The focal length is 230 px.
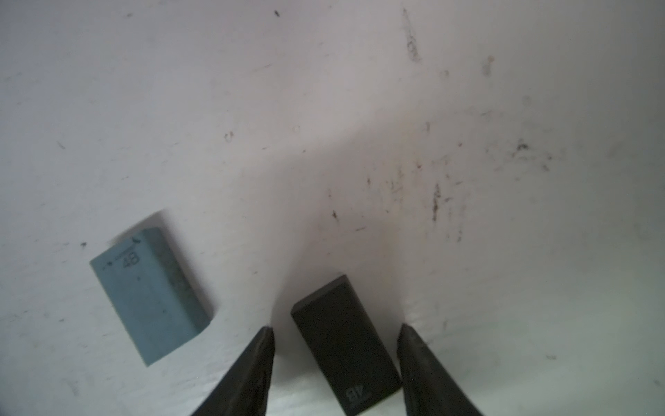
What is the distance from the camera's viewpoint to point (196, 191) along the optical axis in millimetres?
97

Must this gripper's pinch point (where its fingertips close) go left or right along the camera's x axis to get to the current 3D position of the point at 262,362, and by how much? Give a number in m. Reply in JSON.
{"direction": "left", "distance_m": 0.026}

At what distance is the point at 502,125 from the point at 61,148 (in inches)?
7.19

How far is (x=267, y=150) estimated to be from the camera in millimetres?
96

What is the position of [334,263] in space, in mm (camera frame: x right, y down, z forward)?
(0, 23, 98)

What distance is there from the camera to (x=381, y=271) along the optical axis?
0.098 meters

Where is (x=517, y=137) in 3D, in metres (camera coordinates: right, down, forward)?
(0.075, -0.026, 0.096)

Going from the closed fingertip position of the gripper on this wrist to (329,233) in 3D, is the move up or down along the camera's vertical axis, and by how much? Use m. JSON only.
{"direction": "up", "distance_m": 0.040}

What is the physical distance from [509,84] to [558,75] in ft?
0.066

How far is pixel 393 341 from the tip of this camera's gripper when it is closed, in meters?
0.025

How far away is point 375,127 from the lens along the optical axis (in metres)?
0.096

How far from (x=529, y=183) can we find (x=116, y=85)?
0.573 feet

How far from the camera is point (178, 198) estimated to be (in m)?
0.097

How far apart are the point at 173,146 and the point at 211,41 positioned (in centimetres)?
4.3

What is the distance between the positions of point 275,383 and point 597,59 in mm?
183

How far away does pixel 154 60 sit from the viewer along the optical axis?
96 millimetres

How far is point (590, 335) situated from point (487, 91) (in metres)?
0.104

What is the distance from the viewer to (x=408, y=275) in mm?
98

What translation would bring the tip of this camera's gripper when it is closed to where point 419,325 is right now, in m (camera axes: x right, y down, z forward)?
(0.035, -0.004, 0.003)

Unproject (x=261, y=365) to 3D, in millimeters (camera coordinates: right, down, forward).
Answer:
(-25, 53, 82)

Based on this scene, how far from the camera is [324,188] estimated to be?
9.7 centimetres

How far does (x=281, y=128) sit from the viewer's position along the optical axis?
0.096 meters
